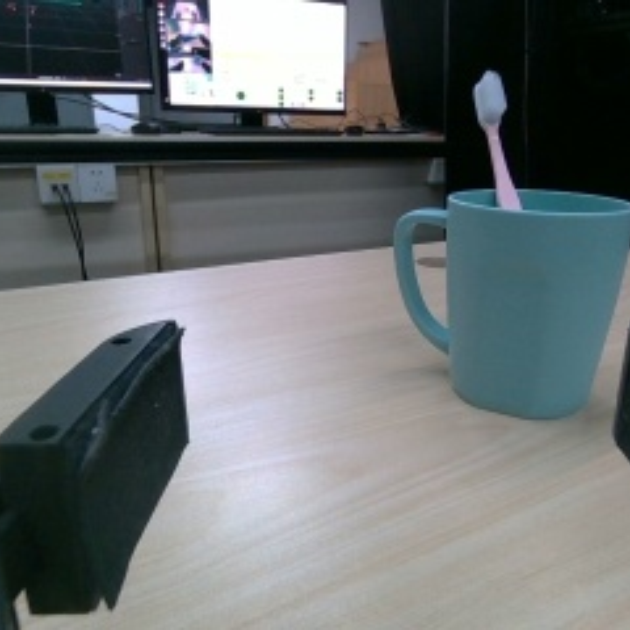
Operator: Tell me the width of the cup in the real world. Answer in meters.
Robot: 0.109
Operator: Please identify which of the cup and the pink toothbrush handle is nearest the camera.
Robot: cup
